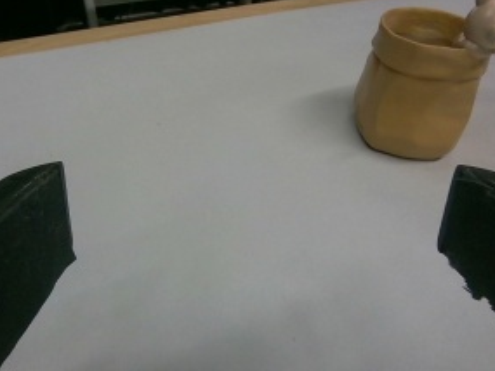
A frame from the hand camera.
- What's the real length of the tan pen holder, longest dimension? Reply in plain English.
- Approximately 11.0 cm.
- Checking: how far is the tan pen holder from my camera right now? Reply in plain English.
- I'd estimate 22.7 cm.
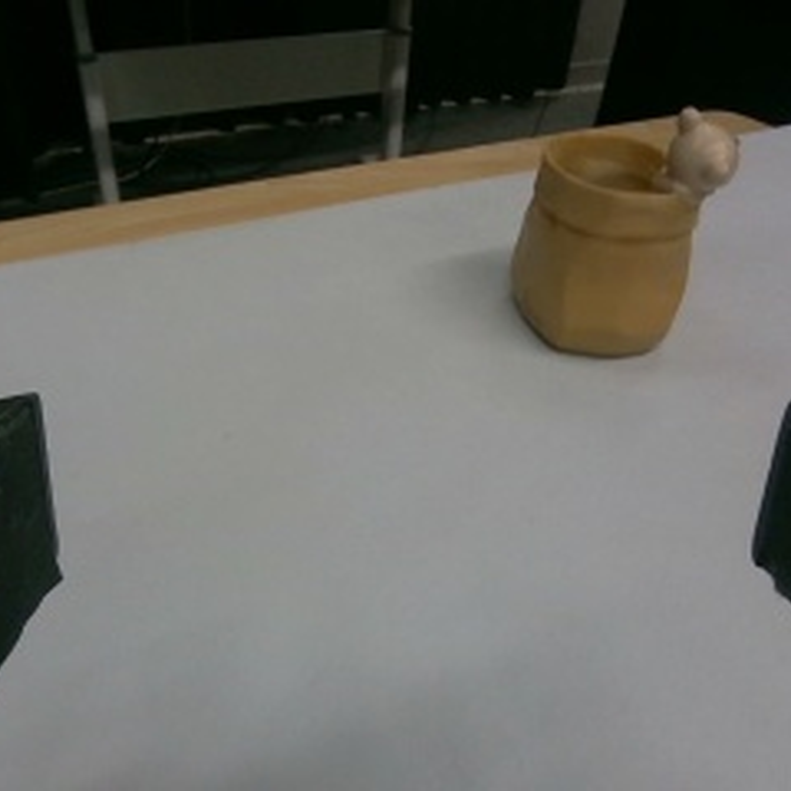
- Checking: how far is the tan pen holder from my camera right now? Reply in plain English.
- I'd estimate 30.6 cm.
